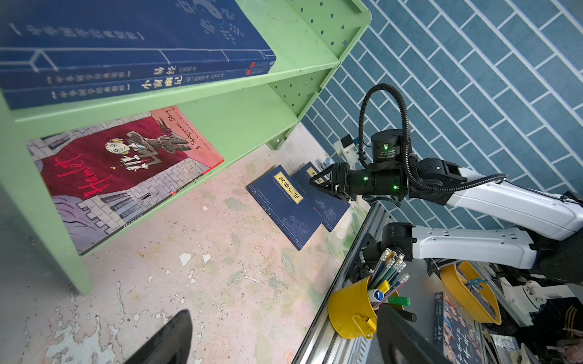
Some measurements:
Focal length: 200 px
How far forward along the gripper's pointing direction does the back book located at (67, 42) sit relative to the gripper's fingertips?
Close to 4.2 cm.

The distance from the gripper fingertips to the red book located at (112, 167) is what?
I estimate 24.2 cm.

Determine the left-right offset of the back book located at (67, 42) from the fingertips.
Should be 8.7 cm left.

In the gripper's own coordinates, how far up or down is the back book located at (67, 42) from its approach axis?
The gripper should go 10.4 cm up.

